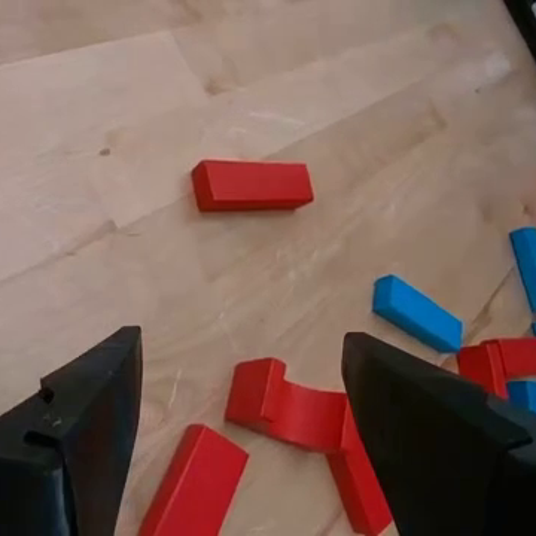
Q: Facing the same way as the lens, would the blue brick located at (523, 237) be off to your right or left?
A: right
Q: To tow the blue brick located at (523, 237) further from the centre of the photo, which side of it should the rope be tied to, right or left?
A: right
Q: If the blue block located at (401, 304) were pushed directly away from the centre of the photo, which way would it move in the image, left or right?
A: right
Q: Wiping the photo from its left edge toward its right edge, which gets reached sooner, the blue block located at (401, 304) or the red block located at (235, 185)?
A: the red block
Q: If you ran a tape measure from the lens to each object, which of the blue brick located at (523, 237) or the red block located at (235, 185) would give the larger reading?
A: the blue brick
